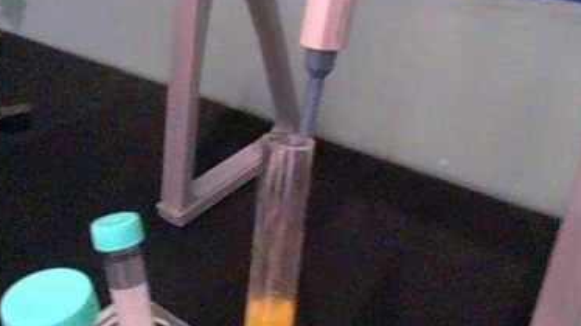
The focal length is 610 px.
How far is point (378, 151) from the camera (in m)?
0.55
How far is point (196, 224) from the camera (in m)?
0.47
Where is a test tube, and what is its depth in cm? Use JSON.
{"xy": [288, 154], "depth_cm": 21.5}
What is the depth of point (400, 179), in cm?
52.0
